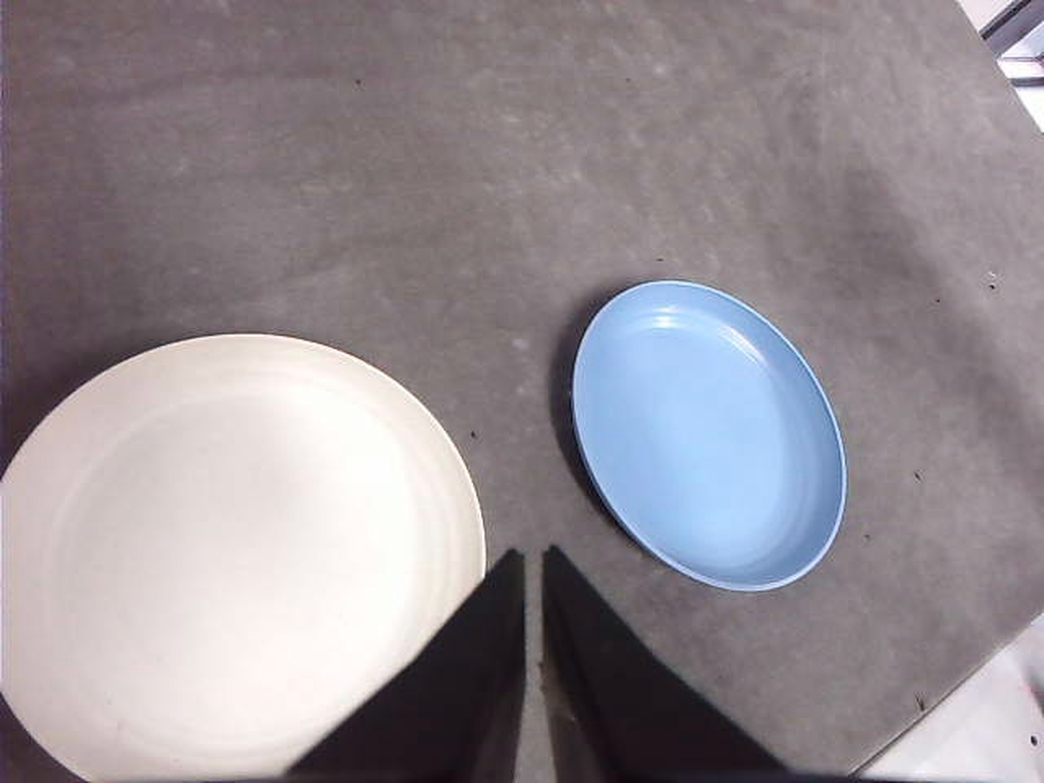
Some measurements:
Drag the white plate at [245, 521] horizontally toward the nearest side edge of the frame. Which of its sides is at the back, right or left?
Answer: right
Suppose the white plate at [245, 521] gets bumped leftward in the photo. Does that move it toward the centre?
Answer: no
